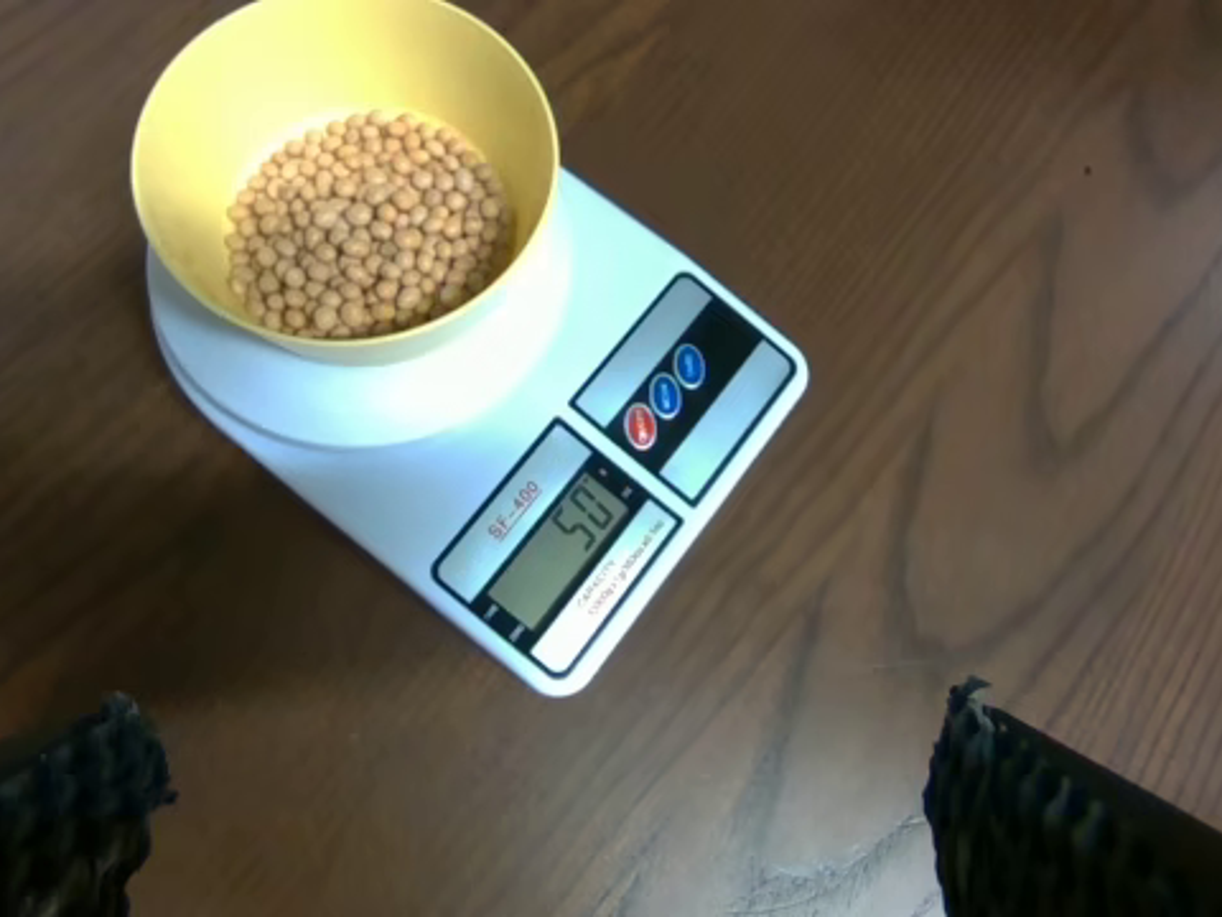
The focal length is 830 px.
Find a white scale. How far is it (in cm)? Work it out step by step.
Pixel: (523, 459)
Edge pixels: (330, 518), (594, 191)
Size in the image = √((594 - 330)² + (518 - 191)²) = 420 px
True size ≈ 15.0 cm
Depth = focal length × true size / size in the image = 830 × 15.0 / 420 = 29.6 cm
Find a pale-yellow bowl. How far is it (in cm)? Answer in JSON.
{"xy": [301, 62], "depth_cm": 26.3}
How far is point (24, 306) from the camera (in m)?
0.304
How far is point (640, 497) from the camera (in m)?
0.279
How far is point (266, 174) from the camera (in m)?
0.273
